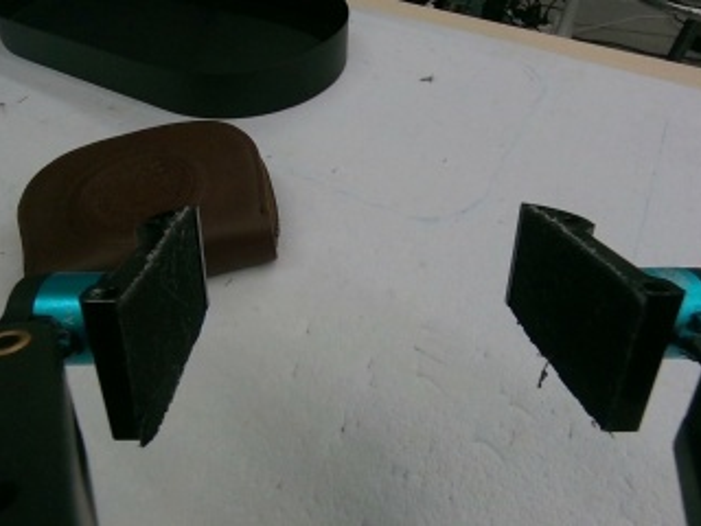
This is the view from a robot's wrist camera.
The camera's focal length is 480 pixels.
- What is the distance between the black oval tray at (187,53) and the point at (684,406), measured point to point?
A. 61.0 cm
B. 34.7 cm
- B
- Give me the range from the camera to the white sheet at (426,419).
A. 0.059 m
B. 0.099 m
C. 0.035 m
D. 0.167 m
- D
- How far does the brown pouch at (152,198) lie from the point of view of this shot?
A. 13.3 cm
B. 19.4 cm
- B
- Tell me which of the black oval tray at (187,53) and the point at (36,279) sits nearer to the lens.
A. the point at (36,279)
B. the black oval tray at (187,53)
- A
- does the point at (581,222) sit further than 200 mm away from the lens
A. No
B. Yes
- A
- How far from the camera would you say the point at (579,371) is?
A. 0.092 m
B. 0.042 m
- A
